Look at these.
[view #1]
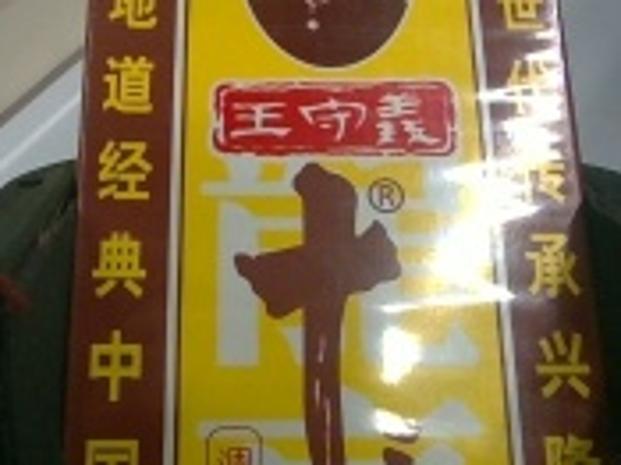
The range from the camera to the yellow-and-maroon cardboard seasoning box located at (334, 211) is 8cm.
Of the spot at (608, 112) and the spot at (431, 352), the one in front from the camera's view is the spot at (431, 352).
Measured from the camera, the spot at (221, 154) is 8cm away.
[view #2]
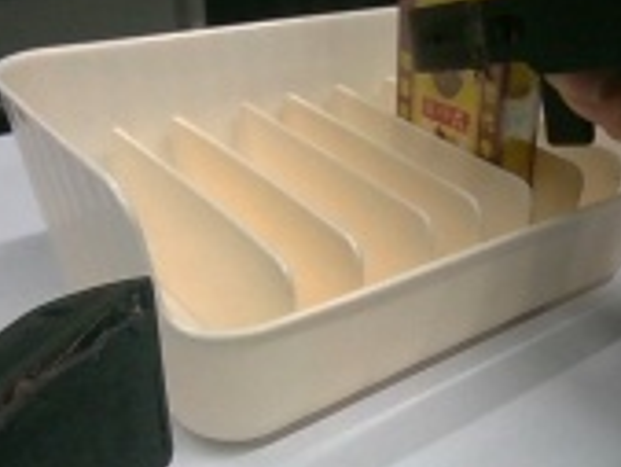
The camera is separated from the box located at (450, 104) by 32cm.
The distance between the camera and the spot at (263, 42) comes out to 35cm.
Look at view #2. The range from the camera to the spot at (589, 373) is 29cm.
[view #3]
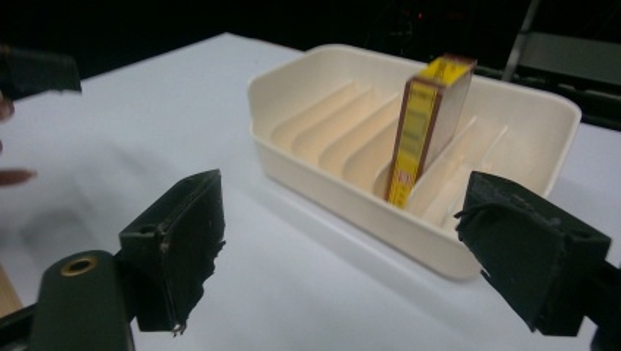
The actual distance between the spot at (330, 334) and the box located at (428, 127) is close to 14cm.
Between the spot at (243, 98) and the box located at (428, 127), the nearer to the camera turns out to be the box located at (428, 127).
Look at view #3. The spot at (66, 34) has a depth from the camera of 90cm.
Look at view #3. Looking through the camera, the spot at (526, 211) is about 7cm away.
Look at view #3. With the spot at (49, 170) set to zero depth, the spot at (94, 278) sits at -29cm.
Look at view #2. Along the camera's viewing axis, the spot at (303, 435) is 26cm out.
